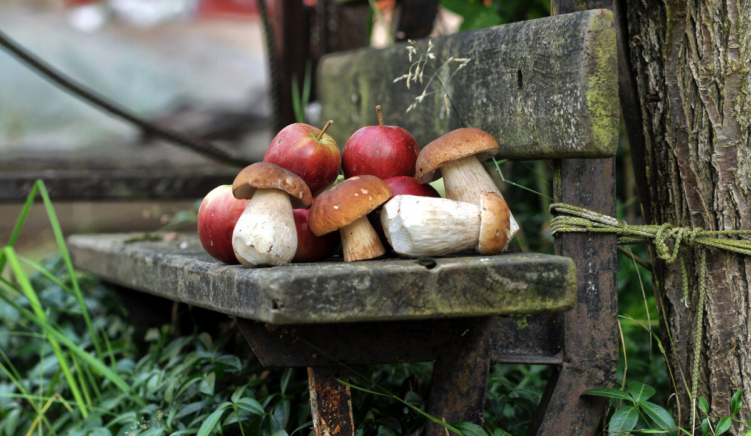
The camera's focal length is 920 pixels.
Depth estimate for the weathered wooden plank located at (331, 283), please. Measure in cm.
Around 75.5 centimetres.
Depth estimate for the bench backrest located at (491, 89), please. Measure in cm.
Around 99.8 centimetres.
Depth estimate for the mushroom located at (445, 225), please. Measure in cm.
Around 83.5 centimetres.
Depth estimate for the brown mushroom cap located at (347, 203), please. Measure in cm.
Around 82.2 centimetres.
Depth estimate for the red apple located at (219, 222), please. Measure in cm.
Around 89.3 centimetres.
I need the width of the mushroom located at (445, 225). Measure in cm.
About 5.1 centimetres, judging by the image.
